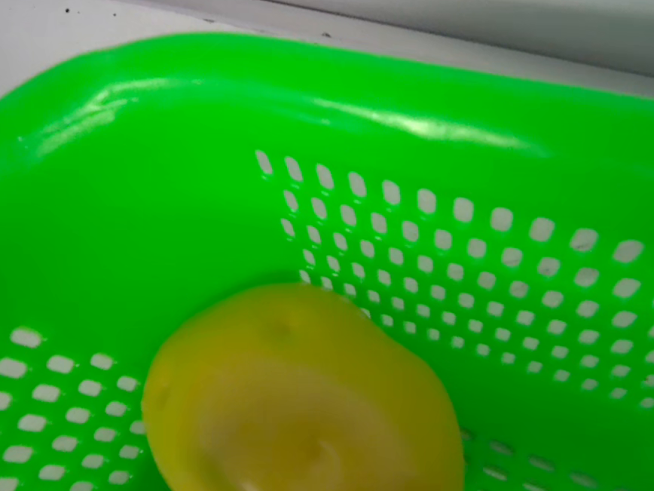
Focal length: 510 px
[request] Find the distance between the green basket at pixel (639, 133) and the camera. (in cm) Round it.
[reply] 8
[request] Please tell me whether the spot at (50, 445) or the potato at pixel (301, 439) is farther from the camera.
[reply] spot at (50, 445)
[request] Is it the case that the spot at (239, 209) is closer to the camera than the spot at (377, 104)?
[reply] nope
